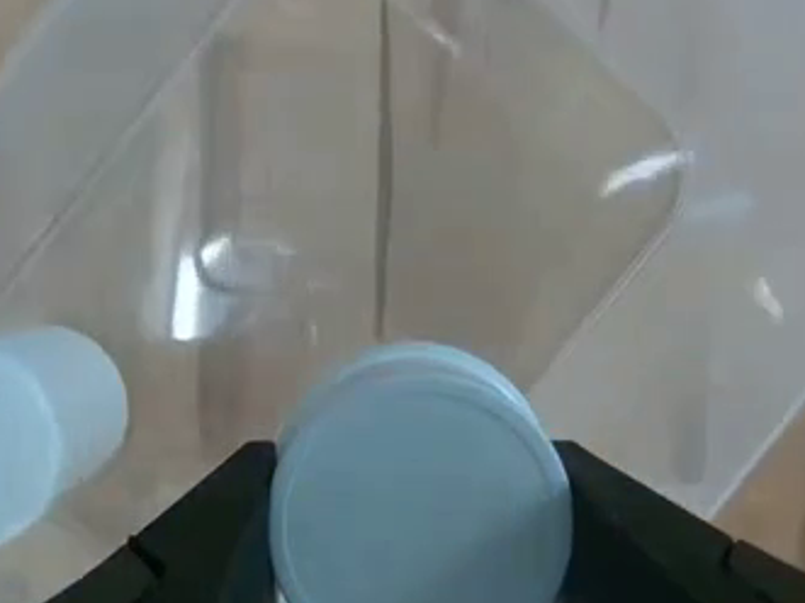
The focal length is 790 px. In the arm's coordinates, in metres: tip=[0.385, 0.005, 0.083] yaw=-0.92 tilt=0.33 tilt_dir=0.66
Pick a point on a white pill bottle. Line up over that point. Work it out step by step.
White pill bottle: pixel (424, 540)
Going straight down, the gripper lands at: (428, 491)
Gap right in the picture ≈ -0.003 m
Gap up in the picture ≈ -0.002 m
Picture right, in the arm's axes = (cos(yaw), sin(yaw)) = (cos(-0.92), sin(-0.92)) = (0.606, -0.796)
Picture up, in the arm's axes = (-sin(yaw), cos(yaw)) = (0.796, 0.606)
Move = gap right × picture right + gap up × picture up = -0.003 × (0.606, -0.796) + (-0.002) × (0.796, 0.606) = (-0.003, 0.001) m
Target = tip + move = (0.385, 0.005) + (-0.003, 0.001) = (0.382, 0.006) m
Distance to move = √((-0.003)² + 0.001²) = 0.003 m
Lined up to begin with (within 0.02 m)? 0.003 < 0.02, so yes
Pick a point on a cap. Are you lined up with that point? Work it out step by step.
Cap: pixel (302, 572)
Going straight down, the gripper lands at: (428, 491)
Gap right in the picture ≈ -0.016 m
Gap up in the picture ≈ -0.006 m
Picture right, in the arm's axes = (cos(yaw), sin(yaw)) = (cos(-0.92), sin(-0.92)) = (0.606, -0.796)
Picture up, in the arm's axes = (-sin(yaw), cos(yaw)) = (0.796, 0.606)
Move = gap right × picture right + gap up × picture up = -0.016 × (0.606, -0.796) + (-0.006) × (0.796, 0.606) = (-0.014, 0.009) m
Target = tip + move = (0.385, 0.005) + (-0.014, 0.009) = (0.371, 0.014) m
Distance to move = √((-0.014)² + 0.009²) = 0.017 m
Lined up (within 0.02 m)? 0.017 < 0.02, so yes
